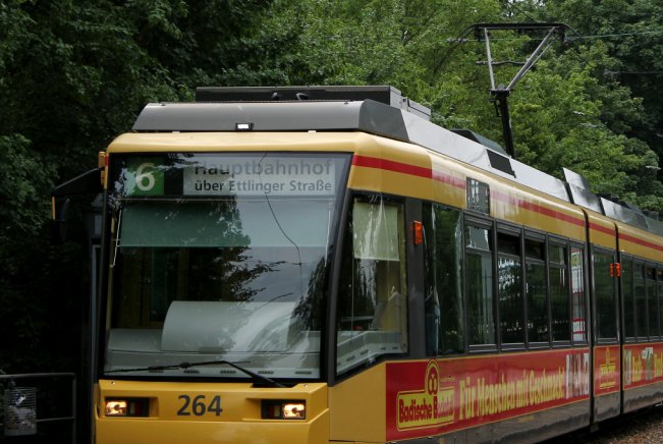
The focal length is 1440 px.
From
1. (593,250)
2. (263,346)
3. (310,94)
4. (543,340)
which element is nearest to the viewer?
(263,346)

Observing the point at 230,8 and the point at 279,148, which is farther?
the point at 230,8

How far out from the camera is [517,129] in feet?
112

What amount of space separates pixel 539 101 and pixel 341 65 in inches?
659

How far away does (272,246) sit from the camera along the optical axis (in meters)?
10.2

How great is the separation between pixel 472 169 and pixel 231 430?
13.3 feet

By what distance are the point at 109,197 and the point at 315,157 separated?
1542 mm

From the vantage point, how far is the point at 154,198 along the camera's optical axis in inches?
412

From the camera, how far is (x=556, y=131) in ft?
119

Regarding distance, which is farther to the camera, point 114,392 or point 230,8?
point 230,8

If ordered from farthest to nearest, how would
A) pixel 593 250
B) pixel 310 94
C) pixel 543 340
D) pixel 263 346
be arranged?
1. pixel 593 250
2. pixel 543 340
3. pixel 310 94
4. pixel 263 346

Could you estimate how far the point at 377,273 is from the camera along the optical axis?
10.6 m

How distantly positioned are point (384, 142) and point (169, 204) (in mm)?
1683

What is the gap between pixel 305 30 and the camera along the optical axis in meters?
19.1

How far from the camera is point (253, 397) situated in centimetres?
992

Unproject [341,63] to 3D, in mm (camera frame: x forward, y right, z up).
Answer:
(19657, 140, 2162)

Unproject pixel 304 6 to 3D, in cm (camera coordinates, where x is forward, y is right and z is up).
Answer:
(2244, -43, 335)

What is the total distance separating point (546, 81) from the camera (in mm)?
36088

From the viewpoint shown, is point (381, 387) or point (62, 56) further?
point (62, 56)

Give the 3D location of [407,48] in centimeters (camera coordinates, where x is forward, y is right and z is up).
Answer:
(3952, 210, 478)

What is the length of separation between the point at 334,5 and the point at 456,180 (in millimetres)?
34424

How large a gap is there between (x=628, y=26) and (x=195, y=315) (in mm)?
34551

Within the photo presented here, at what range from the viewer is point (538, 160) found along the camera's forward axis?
3424 centimetres
